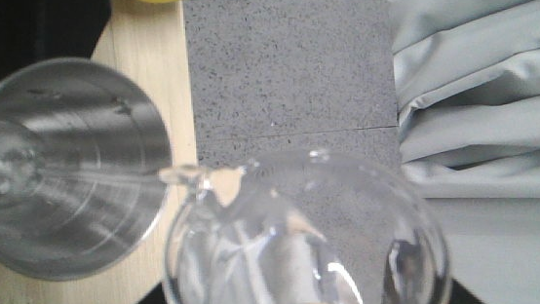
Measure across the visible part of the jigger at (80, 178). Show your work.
True span ≈ 5.3 cm
Edges: (80, 58), (80, 277)
Span in the image = 277 − 58 = 219 px
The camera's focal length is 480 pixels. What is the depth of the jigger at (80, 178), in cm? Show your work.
Depth = focal length × true span / span in the image = 480 × 5.3 / 219 = 11.6 cm
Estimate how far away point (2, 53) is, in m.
0.12
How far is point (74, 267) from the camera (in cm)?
12.0
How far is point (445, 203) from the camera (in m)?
0.55
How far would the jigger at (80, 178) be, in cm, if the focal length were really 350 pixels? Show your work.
Depth = focal length × true span / span in the image = 350 × 5.3 / 219 = 8.5 cm
